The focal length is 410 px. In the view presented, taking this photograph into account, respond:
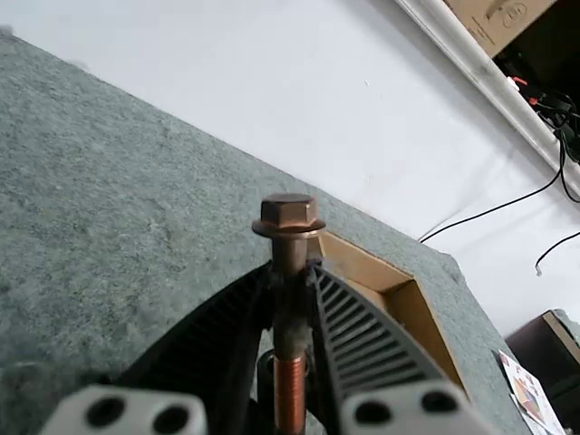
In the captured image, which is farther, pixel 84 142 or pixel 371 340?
pixel 84 142

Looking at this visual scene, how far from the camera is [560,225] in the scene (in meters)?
0.811

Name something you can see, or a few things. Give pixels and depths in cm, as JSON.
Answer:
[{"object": "white wall", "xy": [273, 82], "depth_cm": 46.0}]

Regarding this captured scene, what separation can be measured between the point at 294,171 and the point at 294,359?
440mm

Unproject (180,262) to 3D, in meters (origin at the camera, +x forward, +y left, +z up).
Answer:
(0.301, 0.081, -0.033)

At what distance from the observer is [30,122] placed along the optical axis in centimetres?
30.1

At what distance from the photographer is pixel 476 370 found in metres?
0.506

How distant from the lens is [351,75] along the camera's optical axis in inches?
18.88

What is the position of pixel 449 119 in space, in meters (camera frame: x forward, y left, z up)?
(0.563, -0.218, 0.136)

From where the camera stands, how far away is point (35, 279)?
0.221m

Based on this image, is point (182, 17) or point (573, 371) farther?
point (573, 371)

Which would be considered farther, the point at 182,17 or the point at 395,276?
the point at 395,276

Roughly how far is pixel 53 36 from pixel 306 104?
265 millimetres

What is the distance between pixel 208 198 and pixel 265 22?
18.9cm

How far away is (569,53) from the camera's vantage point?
69.1 centimetres

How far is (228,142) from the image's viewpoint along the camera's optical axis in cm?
49.8

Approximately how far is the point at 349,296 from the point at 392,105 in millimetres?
459

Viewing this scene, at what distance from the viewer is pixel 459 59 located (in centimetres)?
47.3
